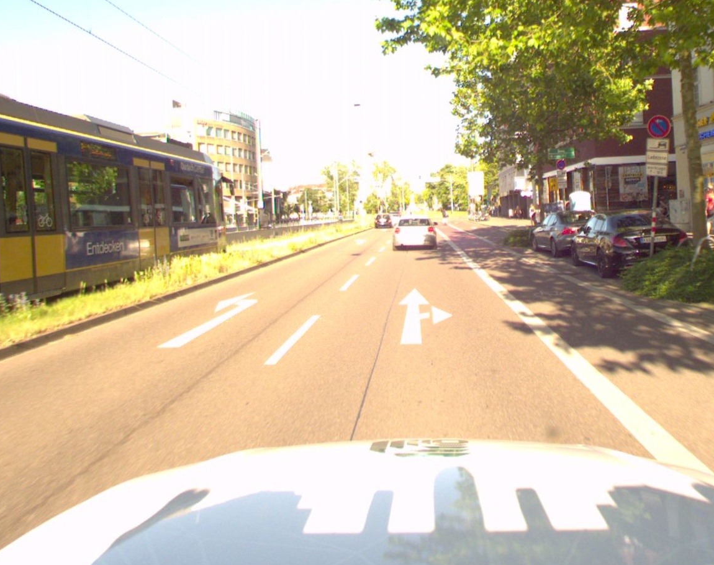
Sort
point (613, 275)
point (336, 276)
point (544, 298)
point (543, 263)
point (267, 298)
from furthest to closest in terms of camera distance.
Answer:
point (543, 263) → point (336, 276) → point (613, 275) → point (267, 298) → point (544, 298)

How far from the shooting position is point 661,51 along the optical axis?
7452 millimetres

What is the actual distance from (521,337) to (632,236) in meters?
6.29

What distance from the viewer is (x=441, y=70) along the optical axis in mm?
10389

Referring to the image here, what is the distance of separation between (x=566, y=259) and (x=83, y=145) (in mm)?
12933

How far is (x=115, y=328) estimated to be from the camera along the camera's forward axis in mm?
8602

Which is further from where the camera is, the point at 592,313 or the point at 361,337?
the point at 592,313

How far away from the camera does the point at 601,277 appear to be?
13.1 m

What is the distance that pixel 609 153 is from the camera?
36.5m

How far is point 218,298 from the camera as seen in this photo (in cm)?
1128

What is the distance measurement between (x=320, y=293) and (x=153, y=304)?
289 centimetres

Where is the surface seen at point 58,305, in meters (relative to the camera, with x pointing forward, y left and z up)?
(9.27, 4.26, -0.27)

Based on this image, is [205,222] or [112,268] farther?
[205,222]

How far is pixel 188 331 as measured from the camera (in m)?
8.27

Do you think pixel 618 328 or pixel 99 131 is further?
pixel 99 131

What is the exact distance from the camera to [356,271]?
15.5 meters

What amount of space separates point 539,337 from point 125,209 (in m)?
8.90

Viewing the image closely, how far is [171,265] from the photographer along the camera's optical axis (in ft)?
46.1

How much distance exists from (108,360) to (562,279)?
949 cm

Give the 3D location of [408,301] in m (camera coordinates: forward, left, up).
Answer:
(10.12, -0.91, -0.29)

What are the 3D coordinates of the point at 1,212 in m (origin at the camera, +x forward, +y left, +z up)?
(8.87, 4.92, 1.00)

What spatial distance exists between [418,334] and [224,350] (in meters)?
2.32

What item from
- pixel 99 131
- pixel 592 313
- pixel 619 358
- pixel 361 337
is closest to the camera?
pixel 619 358
